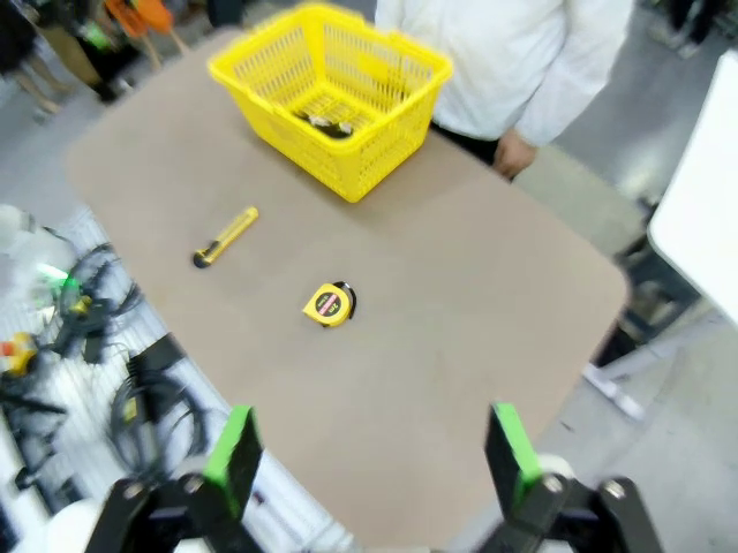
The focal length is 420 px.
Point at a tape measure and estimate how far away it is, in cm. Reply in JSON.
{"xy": [331, 304], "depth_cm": 61.6}
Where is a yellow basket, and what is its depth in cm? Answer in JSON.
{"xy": [314, 60], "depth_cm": 76.2}
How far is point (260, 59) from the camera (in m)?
0.68
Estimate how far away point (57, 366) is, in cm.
77.1
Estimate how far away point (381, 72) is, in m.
0.69
